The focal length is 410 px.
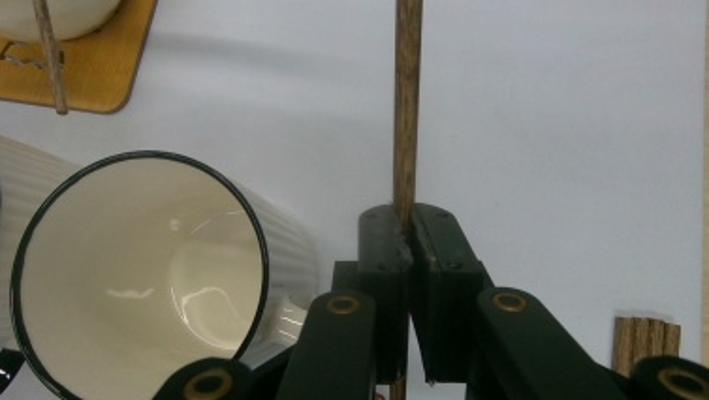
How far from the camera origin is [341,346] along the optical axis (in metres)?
0.062

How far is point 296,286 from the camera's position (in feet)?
0.529

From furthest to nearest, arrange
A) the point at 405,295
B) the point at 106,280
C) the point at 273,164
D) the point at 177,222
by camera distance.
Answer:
the point at 273,164, the point at 177,222, the point at 106,280, the point at 405,295

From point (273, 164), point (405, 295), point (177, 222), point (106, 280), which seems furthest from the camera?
point (273, 164)

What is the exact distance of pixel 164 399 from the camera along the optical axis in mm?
55

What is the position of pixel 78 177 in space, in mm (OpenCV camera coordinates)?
(-95, -8, 143)

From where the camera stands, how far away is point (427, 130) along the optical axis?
23.3 centimetres

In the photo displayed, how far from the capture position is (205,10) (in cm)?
26.4

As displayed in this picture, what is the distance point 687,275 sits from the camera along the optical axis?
0.672ft

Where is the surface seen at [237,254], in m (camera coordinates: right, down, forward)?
(-0.064, 0.030, 0.224)

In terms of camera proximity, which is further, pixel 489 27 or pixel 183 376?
pixel 489 27

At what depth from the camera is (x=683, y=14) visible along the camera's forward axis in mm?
230

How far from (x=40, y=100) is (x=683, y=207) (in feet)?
1.247

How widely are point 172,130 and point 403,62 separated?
19.9 cm

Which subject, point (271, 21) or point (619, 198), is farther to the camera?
point (271, 21)

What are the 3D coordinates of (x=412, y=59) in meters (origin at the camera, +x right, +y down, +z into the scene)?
(0.013, -0.031, 0.091)

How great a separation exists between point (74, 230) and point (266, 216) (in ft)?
0.245

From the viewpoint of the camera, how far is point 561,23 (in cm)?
23.7

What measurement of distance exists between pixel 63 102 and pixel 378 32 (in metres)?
0.167

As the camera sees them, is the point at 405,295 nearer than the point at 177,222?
Yes

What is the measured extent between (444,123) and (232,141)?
12.4cm

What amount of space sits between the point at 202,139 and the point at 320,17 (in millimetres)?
104

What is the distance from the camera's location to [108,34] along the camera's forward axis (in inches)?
10.33
